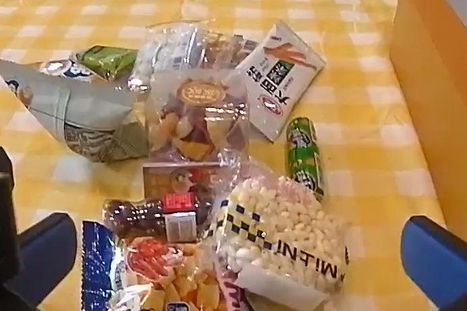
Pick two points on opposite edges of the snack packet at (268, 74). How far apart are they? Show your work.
Real span ~ 5.7 cm
Endpoints: (248, 56), (298, 100)
Span in the image = sqrt((298 - 248)**2 + (100 - 56)**2) = 67 px
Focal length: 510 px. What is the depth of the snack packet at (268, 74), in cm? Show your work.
Depth = focal length * real span / span in the image = 510 * 5.7 / 67 = 43.4 cm
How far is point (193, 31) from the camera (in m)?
0.444
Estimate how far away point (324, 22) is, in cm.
57.4
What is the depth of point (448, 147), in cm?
33.2
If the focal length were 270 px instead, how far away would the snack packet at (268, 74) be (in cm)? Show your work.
Depth = focal length * real span / span in the image = 270 * 5.7 / 67 = 23.0 cm
